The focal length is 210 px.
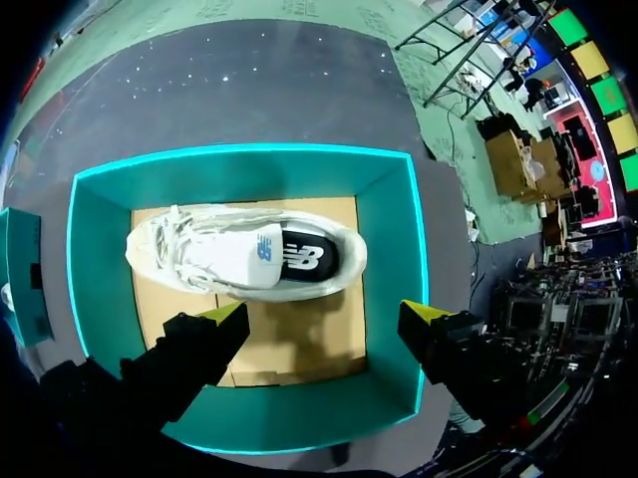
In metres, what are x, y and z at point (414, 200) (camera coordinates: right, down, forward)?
(0.085, -0.027, 0.186)

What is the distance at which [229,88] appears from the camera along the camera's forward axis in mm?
866

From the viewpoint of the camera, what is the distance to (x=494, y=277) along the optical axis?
1.49 meters

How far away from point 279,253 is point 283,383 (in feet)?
0.71

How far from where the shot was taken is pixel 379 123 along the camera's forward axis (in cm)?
126.2

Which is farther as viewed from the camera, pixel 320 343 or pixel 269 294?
pixel 320 343

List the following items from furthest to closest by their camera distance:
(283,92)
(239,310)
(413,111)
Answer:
(413,111) > (283,92) > (239,310)

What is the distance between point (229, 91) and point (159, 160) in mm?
1061

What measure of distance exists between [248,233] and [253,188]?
63 millimetres

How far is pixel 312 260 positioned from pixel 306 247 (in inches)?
0.66

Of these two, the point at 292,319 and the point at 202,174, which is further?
the point at 292,319

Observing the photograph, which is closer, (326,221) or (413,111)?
(326,221)

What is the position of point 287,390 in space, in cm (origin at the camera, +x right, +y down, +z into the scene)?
(-5.2, 23.3, 23.5)

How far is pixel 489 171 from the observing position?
5.419 feet

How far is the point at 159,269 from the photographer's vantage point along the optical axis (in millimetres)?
172

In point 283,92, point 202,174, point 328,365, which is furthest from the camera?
point 283,92

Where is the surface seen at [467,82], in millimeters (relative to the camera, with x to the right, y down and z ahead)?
(1990, -2041, 1877)

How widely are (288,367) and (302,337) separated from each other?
56 millimetres

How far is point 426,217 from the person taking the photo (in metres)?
0.36

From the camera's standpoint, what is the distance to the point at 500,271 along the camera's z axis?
1.53m

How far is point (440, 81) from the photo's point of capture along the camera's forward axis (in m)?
1.66

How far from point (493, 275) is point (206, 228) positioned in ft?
7.26

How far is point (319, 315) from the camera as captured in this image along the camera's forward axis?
28.1 cm
